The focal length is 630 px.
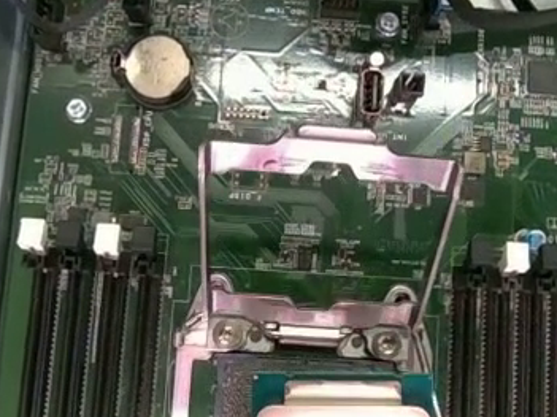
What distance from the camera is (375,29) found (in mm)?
201

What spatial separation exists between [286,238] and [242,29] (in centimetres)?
6.8

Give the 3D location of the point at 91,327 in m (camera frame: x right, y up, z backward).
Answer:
(-0.054, -0.034, -0.185)

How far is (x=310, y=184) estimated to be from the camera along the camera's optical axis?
0.636ft

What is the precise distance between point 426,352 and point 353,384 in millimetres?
38

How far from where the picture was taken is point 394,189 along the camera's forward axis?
192 mm

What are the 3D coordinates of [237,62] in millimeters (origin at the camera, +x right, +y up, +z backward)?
(-13, 46, -199)

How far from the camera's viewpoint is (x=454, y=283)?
189 mm

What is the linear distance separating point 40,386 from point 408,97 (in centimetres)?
13.8

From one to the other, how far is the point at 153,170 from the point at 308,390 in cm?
8.3

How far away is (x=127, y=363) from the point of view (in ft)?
0.61

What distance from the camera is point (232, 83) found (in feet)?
0.65

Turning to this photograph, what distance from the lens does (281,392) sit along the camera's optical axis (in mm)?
153

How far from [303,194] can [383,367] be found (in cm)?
5.6

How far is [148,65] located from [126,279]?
64mm

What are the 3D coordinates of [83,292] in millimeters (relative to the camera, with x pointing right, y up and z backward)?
(-57, -24, -185)

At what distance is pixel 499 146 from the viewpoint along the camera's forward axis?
0.644ft

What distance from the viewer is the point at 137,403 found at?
0.601 ft
